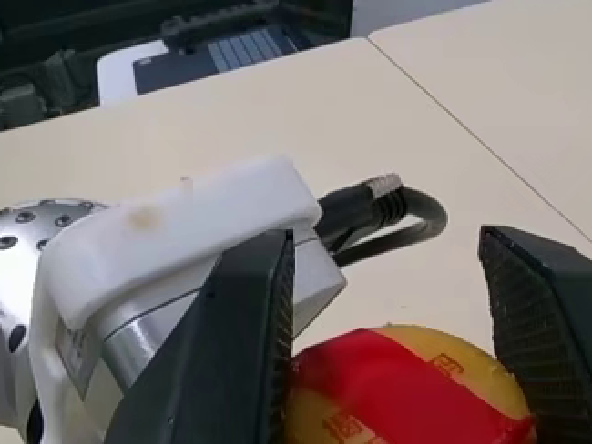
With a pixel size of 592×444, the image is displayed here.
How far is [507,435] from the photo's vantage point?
77 mm

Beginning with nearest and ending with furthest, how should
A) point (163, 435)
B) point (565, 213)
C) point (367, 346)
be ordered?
1. point (163, 435)
2. point (367, 346)
3. point (565, 213)

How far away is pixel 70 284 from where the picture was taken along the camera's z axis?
112mm

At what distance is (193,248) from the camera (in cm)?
11.4

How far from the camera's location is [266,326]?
0.072 meters

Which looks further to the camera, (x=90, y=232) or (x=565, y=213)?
(x=565, y=213)

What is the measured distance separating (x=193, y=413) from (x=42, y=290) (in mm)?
65

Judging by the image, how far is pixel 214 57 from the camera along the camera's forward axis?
3.246 ft

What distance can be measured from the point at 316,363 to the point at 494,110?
459 mm

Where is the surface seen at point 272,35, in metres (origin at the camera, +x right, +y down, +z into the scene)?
(-0.032, -0.262, 1.000)

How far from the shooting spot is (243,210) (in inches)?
4.66

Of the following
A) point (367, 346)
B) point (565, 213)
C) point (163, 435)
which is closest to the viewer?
point (163, 435)

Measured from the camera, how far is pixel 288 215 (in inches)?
4.69

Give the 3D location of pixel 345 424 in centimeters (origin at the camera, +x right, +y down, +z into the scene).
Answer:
(0.5, 2.2, 8.1)

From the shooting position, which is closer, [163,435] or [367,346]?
[163,435]

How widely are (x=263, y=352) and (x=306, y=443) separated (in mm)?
17

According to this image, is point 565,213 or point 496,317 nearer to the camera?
point 496,317

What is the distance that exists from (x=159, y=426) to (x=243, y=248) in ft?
0.099

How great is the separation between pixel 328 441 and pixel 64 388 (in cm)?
6.0

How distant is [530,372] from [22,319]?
141mm

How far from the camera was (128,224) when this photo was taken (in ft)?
0.380

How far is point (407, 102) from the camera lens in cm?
54.7

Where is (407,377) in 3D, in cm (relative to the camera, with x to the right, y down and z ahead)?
(1.3, 1.8, 8.5)
